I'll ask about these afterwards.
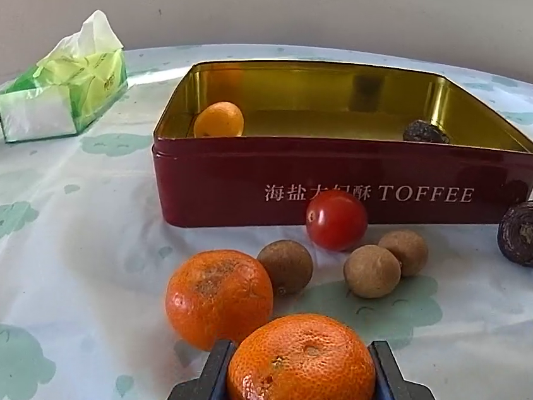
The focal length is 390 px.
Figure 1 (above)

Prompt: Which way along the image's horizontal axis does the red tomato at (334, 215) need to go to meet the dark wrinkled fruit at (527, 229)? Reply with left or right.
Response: Right

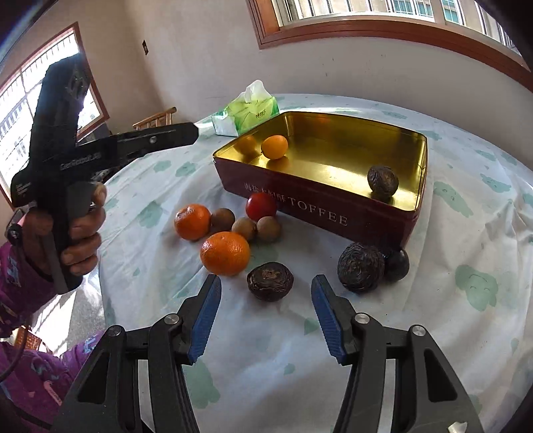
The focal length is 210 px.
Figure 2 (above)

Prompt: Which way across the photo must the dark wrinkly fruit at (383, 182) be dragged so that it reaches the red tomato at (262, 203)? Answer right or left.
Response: Left

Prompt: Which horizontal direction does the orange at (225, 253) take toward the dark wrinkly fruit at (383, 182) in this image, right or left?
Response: Right

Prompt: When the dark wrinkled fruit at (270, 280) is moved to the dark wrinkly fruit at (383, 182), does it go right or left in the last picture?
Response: Right

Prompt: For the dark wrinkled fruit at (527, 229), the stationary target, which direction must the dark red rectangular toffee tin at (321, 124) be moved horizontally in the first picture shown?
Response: Right

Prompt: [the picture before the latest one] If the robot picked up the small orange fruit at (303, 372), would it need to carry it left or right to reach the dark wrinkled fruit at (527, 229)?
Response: Right

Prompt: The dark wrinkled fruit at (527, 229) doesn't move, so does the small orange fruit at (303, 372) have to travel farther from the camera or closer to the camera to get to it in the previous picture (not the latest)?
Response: Farther

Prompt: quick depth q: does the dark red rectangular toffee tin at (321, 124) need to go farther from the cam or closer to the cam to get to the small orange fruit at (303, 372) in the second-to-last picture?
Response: Closer

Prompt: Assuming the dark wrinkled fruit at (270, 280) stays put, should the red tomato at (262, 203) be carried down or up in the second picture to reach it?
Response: Down

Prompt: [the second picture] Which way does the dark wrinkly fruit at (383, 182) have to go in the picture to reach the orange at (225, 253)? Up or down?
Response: Down

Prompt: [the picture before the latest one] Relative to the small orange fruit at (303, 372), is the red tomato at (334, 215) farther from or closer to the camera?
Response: Farther

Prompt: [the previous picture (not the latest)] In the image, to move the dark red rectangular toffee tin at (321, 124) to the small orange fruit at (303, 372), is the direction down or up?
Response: Down

